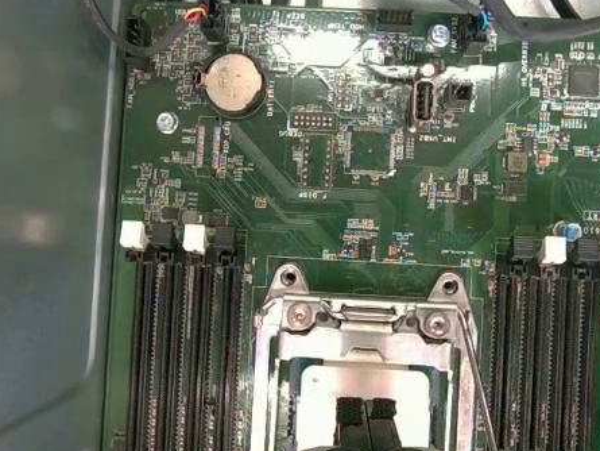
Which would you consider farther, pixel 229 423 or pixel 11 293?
pixel 229 423

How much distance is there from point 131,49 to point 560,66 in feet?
0.479

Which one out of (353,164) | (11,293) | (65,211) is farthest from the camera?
(353,164)

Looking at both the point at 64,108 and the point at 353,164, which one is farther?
the point at 353,164

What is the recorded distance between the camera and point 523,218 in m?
0.181

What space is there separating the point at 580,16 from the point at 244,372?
173 millimetres

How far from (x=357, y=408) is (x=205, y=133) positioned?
10.6 centimetres

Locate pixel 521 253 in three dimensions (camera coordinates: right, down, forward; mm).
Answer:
(69, 9, 163)

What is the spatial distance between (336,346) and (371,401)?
21 millimetres

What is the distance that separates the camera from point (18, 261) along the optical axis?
5.68 inches

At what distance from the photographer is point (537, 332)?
0.178 metres

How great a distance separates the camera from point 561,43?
0.181 meters

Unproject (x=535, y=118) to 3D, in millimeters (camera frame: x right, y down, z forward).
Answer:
(83, -38, 181)

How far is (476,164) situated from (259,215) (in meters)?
0.078

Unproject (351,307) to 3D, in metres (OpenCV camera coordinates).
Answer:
(0.017, 0.027, 0.179)

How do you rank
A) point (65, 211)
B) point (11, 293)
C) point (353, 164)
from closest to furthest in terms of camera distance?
1. point (11, 293)
2. point (65, 211)
3. point (353, 164)

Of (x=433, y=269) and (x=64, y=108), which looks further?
(x=433, y=269)

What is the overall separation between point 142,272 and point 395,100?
4.18 inches

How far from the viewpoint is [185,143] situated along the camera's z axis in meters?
0.192

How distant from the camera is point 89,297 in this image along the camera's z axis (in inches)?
7.23

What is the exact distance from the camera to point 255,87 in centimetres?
18.4

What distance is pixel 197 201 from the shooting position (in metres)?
0.191

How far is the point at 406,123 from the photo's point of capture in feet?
0.607
